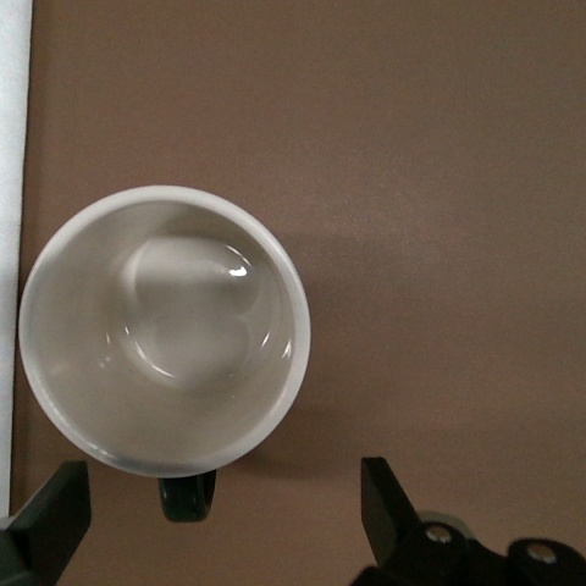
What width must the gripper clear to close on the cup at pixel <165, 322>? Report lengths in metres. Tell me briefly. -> The width across the cup at pixel <165, 322> works out to 0.098 metres.
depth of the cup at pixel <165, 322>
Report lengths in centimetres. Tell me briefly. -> Relative to the camera, the cup at pixel <165, 322> sits at a depth of 23.8 centimetres.
